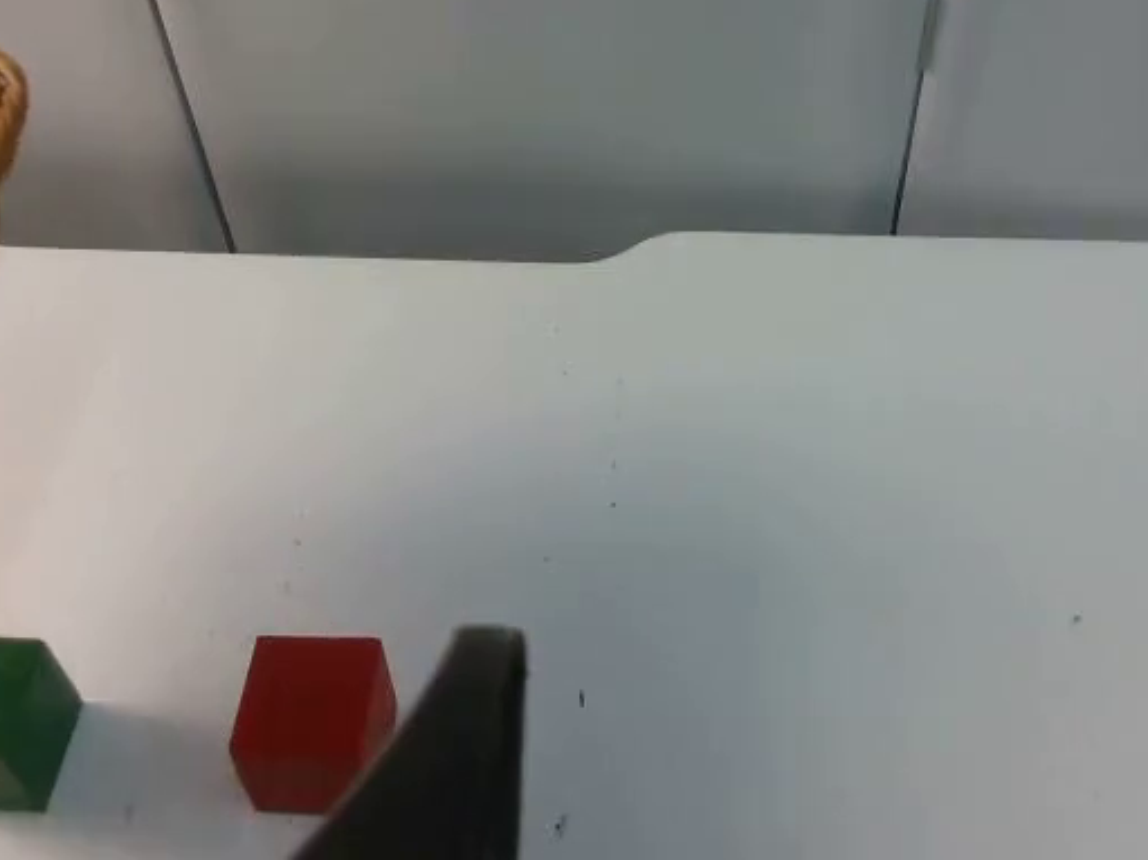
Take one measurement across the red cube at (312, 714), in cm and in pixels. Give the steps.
Real size ~ 6.6 cm
Opposite edges: (310, 812), (314, 639)
Apparent size = sqrt((314 - 310)**2 + (812 - 639)**2) = 173 px
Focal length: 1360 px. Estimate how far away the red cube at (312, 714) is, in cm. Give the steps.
Depth = focal length * real size / apparent size = 1360 * 6.6 / 173 = 51.9 cm
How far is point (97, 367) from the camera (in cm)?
71.9
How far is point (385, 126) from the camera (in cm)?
78.4
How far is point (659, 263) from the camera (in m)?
0.759
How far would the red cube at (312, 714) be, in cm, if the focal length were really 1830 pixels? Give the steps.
Depth = focal length * real size / apparent size = 1830 * 6.6 / 173 = 69.8 cm
